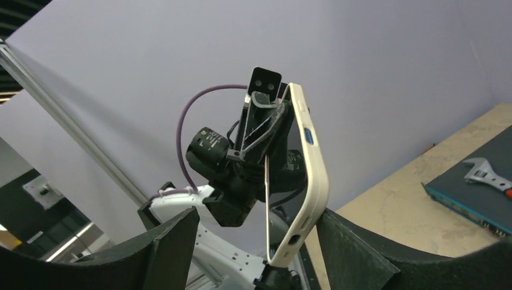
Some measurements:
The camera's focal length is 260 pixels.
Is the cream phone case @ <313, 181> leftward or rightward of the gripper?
To bring the tool in line with the cream phone case @ <313, 181>, nudge it right.
